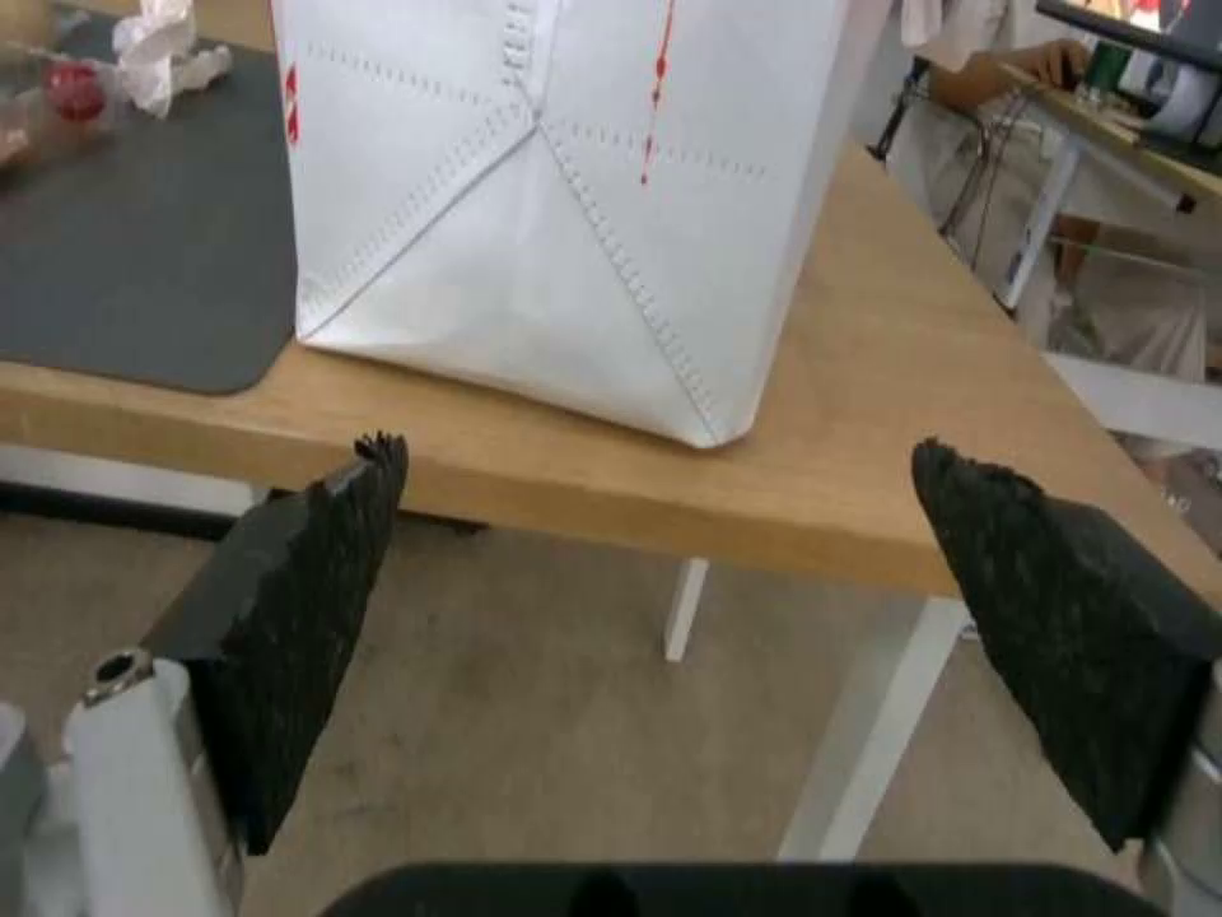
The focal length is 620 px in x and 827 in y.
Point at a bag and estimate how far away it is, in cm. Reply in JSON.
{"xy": [558, 199], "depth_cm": 23.1}
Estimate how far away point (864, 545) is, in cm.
25.7
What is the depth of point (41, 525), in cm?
113.3
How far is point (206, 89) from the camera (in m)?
0.467
